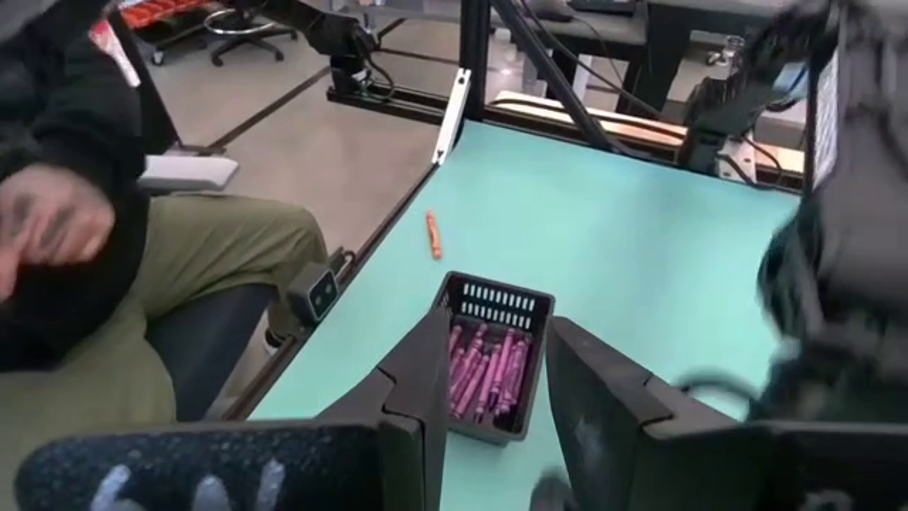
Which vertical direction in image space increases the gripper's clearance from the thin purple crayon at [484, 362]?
Up.
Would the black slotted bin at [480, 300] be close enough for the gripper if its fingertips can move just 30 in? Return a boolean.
True
